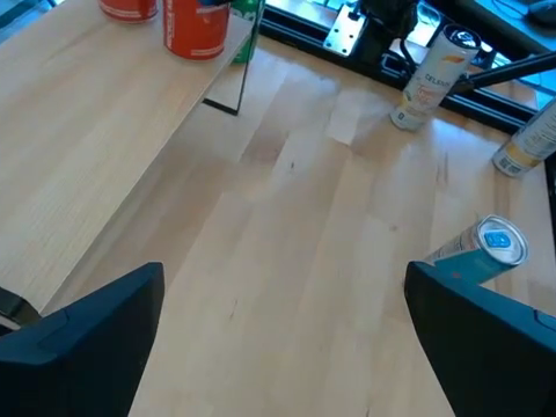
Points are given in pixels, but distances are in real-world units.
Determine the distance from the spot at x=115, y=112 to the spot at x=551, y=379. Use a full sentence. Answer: The segment joining the spot at x=115, y=112 and the spot at x=551, y=379 has a length of 34.2 cm.
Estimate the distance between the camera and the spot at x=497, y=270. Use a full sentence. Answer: Along the camera's viewing axis, the spot at x=497, y=270 is 37.1 cm out.
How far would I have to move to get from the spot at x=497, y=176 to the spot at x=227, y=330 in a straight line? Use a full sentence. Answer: From the spot at x=497, y=176 to the spot at x=227, y=330 it is 50.9 cm.
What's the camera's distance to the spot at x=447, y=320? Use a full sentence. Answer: The z-distance from the camera to the spot at x=447, y=320 is 8.8 cm.
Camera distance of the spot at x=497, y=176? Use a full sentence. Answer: The spot at x=497, y=176 lies at roughly 63.7 cm from the camera.
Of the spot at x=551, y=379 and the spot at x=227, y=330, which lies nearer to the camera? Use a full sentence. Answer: In the depth comparison of the spot at x=551, y=379 and the spot at x=227, y=330, the closer one is the spot at x=551, y=379.
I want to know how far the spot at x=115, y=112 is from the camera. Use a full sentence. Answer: From the lens, the spot at x=115, y=112 is about 32.5 cm away.
